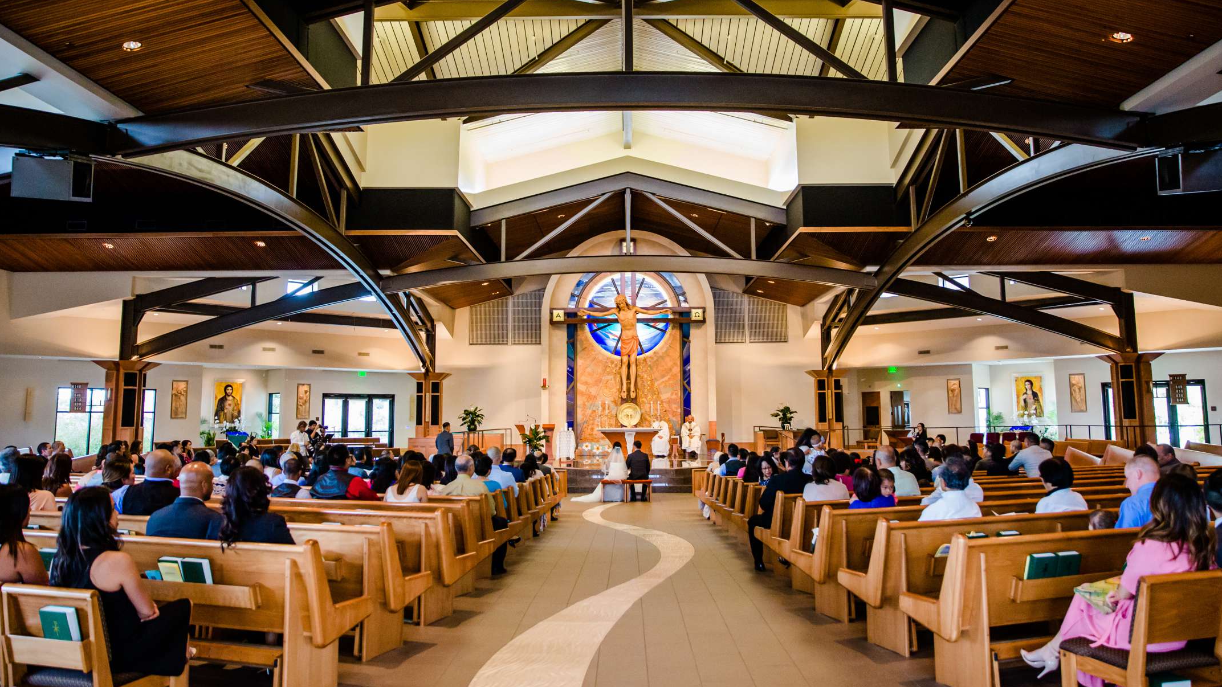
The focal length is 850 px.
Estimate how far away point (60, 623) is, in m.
3.07
